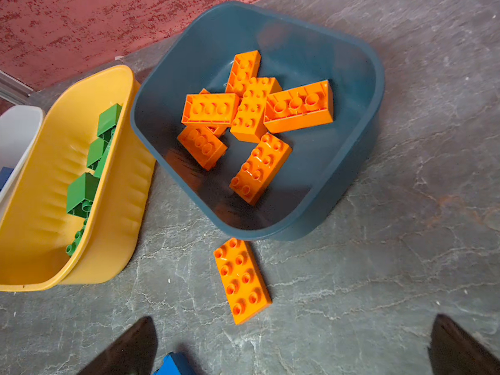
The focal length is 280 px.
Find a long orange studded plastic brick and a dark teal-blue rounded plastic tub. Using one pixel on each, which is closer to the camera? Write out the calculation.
Long orange studded plastic brick: at (242, 280), depth: about 23.0 cm
Dark teal-blue rounded plastic tub: at (377, 75), depth: about 18.8 cm
Comparison: 18.8 < 23.0
Answer: dark teal-blue rounded plastic tub
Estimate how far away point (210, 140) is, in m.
0.31
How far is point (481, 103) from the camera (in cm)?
21.9
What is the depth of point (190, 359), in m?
0.24
